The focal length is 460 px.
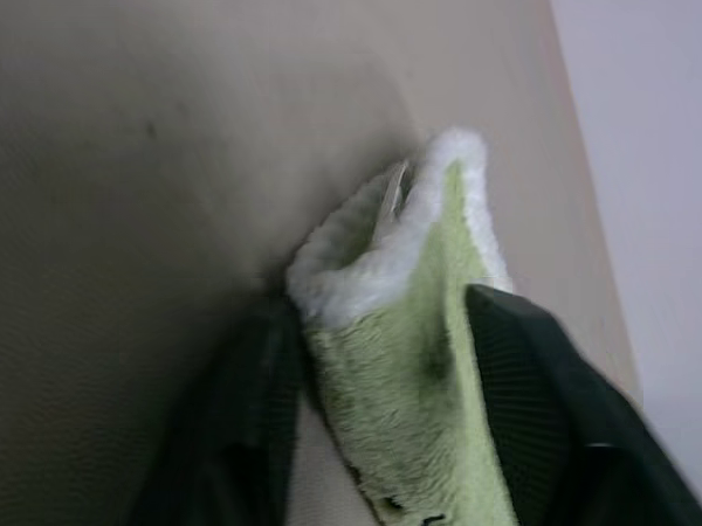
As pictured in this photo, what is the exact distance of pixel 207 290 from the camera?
8.0 centimetres

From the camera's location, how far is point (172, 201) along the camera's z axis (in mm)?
79

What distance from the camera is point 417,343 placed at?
0.096 metres

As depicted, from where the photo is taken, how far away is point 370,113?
0.132 meters

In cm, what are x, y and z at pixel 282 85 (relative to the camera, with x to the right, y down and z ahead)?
(-1.5, -4.0, 10.3)

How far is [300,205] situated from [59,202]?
0.046 m

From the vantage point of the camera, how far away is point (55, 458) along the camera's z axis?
0.204 ft

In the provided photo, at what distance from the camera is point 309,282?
90mm

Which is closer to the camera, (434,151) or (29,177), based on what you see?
(29,177)

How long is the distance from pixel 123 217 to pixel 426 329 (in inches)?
2.44

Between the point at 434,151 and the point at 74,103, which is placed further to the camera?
the point at 434,151

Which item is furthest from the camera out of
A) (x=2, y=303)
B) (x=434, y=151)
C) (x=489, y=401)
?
(x=434, y=151)

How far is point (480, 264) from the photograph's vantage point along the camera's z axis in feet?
0.481

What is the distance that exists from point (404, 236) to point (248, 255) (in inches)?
1.22

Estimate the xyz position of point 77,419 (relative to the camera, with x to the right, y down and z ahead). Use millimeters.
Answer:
(-39, 22, 65)

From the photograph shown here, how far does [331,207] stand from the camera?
10.8cm

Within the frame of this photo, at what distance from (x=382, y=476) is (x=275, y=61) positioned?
0.095 metres

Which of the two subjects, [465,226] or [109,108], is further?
[465,226]

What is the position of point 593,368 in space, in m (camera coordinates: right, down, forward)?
(0.037, 0.016, 0.071)

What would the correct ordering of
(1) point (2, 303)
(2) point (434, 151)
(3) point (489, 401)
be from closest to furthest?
(1) point (2, 303), (3) point (489, 401), (2) point (434, 151)

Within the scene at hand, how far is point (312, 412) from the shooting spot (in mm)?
95

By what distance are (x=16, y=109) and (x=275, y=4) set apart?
0.212 feet

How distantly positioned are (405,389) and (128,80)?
0.255 ft
